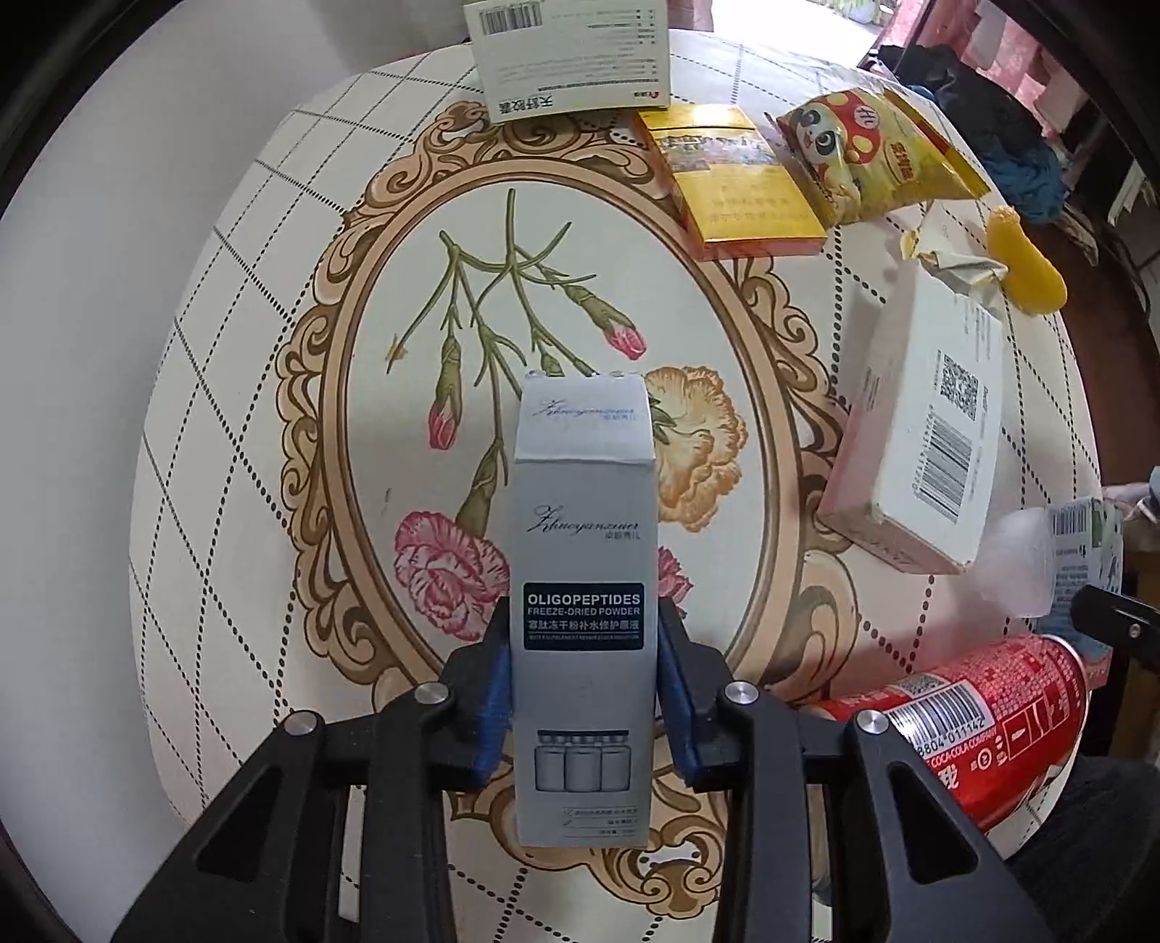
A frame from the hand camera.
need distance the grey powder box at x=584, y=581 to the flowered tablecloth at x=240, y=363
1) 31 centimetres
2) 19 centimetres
2)
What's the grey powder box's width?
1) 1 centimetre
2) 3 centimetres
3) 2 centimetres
2)
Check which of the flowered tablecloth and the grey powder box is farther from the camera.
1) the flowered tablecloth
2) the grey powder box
1)
